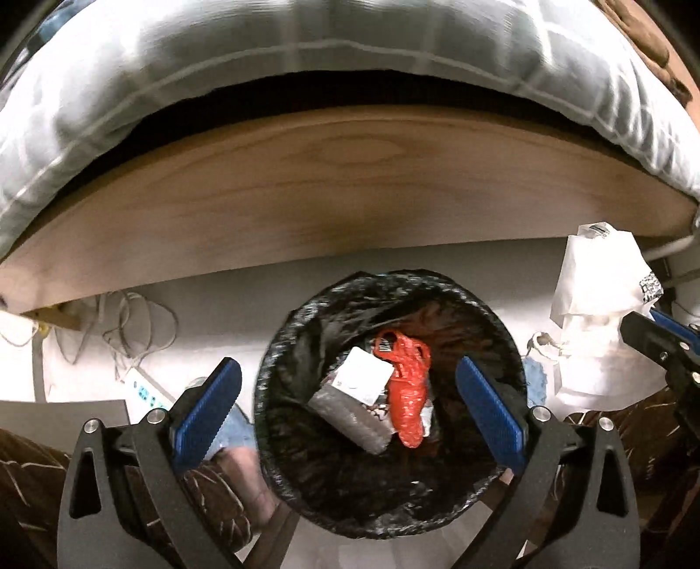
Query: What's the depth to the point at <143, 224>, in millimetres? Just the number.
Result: 153
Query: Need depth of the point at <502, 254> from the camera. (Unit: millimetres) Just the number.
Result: 532
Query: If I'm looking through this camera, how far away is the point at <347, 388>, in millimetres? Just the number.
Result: 388
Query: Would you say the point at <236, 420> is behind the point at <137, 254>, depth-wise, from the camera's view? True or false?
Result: true
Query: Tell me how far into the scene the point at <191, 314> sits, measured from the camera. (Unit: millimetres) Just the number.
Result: 507
